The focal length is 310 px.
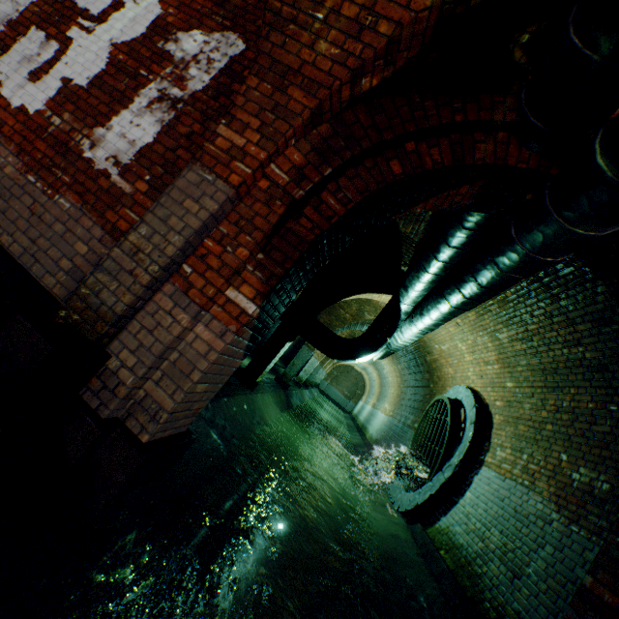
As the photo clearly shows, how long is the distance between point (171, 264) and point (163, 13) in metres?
2.91

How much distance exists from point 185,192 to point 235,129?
664 mm

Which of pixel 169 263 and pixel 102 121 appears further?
pixel 102 121

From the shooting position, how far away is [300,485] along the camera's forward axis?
18.5ft

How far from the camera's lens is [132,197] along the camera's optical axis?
2.70 meters

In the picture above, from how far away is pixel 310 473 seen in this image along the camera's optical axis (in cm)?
671

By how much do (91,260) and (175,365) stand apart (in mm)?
1171

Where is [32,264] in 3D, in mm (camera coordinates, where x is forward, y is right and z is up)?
(2621, -2347, 381)

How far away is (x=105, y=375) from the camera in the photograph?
223 cm

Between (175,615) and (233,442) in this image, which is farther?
(233,442)

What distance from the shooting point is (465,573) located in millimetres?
4457

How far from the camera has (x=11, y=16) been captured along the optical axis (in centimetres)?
340

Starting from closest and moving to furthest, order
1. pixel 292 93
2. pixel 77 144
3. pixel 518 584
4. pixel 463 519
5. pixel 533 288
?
1. pixel 292 93
2. pixel 77 144
3. pixel 518 584
4. pixel 533 288
5. pixel 463 519

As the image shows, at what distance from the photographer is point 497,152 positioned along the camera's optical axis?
2559mm

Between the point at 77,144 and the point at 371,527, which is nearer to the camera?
the point at 77,144

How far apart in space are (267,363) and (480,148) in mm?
6035

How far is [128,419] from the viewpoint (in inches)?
90.5

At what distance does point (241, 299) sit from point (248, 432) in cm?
378

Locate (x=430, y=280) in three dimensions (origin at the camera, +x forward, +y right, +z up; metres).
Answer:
(5.47, 2.15, 0.52)

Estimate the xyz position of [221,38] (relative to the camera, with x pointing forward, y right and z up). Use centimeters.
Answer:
(308, -87, 270)

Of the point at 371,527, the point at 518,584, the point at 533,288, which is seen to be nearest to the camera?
the point at 518,584

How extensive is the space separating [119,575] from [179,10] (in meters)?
4.88

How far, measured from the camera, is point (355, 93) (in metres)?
2.50
